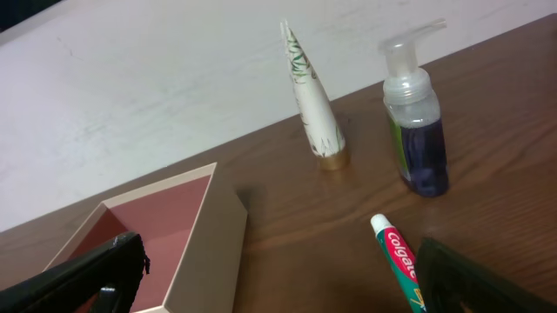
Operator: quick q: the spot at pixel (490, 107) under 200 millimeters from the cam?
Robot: nope
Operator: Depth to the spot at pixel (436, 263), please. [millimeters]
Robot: 82 millimeters
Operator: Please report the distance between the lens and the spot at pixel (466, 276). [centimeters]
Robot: 6.8 centimeters
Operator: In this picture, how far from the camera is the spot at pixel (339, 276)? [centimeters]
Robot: 26.6 centimeters
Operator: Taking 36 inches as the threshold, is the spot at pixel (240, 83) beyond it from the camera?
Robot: nope
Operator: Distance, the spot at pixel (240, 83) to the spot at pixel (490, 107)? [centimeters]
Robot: 42.3 centimeters
